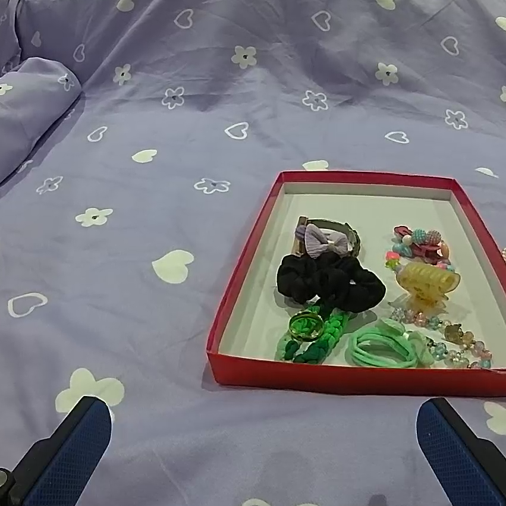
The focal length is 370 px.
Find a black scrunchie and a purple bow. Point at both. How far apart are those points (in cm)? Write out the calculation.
Black scrunchie: at (332, 279), depth ≈ 24.6 cm
Purple bow: at (327, 244), depth ≈ 30.0 cm
Difference in the image plane ≈ 3.2 cm
Depth difference = 30.0 - 24.6 = 5.4 cm
Total distance = √(difference in the image plane² + depth difference²) = √(3.2² + 5.4²) = 6.3 cm
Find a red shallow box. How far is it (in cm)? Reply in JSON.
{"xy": [375, 377], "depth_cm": 19.0}
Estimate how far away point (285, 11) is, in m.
0.473
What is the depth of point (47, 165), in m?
0.493
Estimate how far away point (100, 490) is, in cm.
14.6
